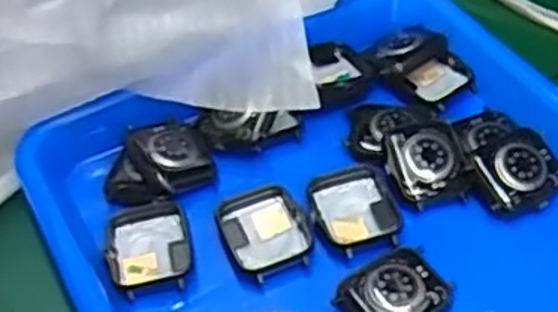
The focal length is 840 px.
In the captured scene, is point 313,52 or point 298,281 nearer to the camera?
point 298,281

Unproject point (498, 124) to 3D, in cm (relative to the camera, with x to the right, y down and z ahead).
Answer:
(11.0, -1.6, 41.7)

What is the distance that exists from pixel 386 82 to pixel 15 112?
0.617 ft

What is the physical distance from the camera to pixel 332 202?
0.397 meters

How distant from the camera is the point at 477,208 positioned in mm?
390

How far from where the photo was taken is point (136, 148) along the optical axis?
428 mm

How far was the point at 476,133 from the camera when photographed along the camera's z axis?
41.1 cm

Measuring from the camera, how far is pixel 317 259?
1.234 feet

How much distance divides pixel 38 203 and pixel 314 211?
0.131 metres

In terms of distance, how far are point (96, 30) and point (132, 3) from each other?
22 millimetres

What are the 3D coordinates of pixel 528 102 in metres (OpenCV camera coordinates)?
(0.130, -0.028, 0.433)

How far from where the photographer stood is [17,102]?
15.73 inches

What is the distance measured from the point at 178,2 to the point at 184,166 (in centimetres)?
8.0

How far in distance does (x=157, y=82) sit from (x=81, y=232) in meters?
0.084

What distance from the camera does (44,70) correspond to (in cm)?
39.5

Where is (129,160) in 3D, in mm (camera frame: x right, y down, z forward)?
(-74, 2, 419)

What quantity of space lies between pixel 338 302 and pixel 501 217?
0.295 feet

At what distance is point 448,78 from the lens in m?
0.455

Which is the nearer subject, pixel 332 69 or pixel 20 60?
pixel 20 60

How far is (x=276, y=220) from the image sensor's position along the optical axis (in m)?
0.395

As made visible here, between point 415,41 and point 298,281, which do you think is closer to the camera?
point 298,281
